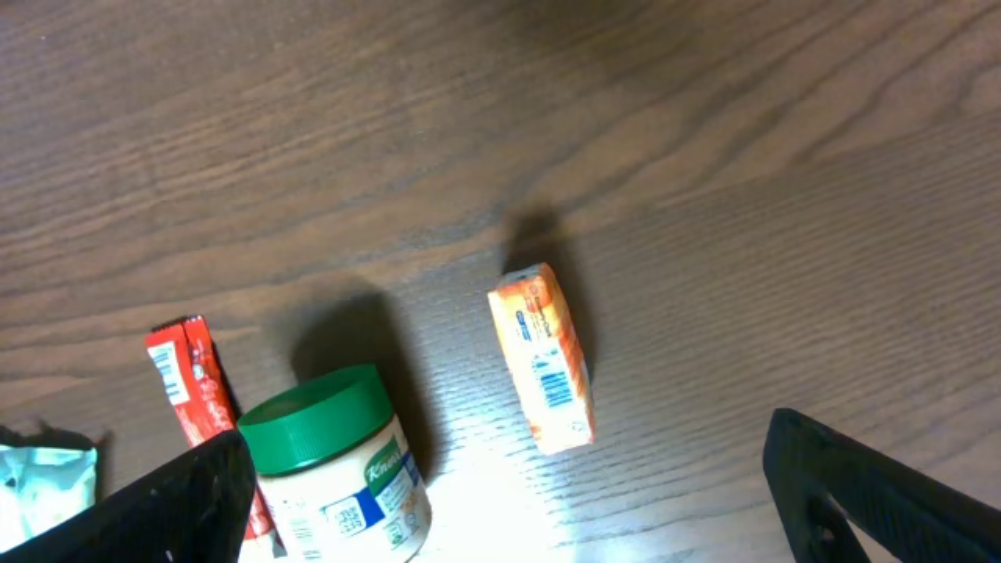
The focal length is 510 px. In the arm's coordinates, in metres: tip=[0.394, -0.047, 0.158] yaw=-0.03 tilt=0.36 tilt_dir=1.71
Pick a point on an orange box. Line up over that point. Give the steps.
Orange box: pixel (537, 335)
Going straight down, the gripper lands at: (513, 344)
Error right in the image ≈ 0.010 m
Error up in the image ≈ 0.004 m
Image right, in the arm's axes = (cos(yaw), sin(yaw)) = (cos(-0.03), sin(-0.03)) = (1.000, -0.030)
Image up, in the arm's axes = (-sin(yaw), cos(yaw)) = (0.030, 1.000)
Move = error right × image right + error up × image up = 0.010 × (1.000, -0.030) + 0.004 × (0.030, 1.000) = (0.010, 0.004) m
Goal = tip + move = (0.394, -0.047) + (0.010, 0.004) = (0.404, -0.043) m
Distance to move = √(0.010² + 0.004²) = 0.011 m
Lined up before the move (within 0.02 m)? 0.011 < 0.02, so yes
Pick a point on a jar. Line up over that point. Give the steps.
Jar: pixel (338, 477)
Going straight down, the gripper lands at: (513, 344)
Error right in the image ≈ -0.071 m
Error up in the image ≈ -0.056 m
Image right, in the arm's axes = (cos(yaw), sin(yaw)) = (cos(-0.03), sin(-0.03)) = (1.000, -0.030)
Image up, in the arm's axes = (-sin(yaw), cos(yaw)) = (0.030, 1.000)
Move = error right × image right + error up × image up = -0.071 × (1.000, -0.030) + (-0.056) × (0.030, 1.000) = (-0.073, -0.054) m
Goal = tip + move = (0.394, -0.047) + (-0.073, -0.054) = (0.321, -0.101) m
Distance to move = √((-0.073)² + (-0.054)²) = 0.091 m
Lined up before the move (within 0.02 m)? 0.091 ≥ 0.02, so no
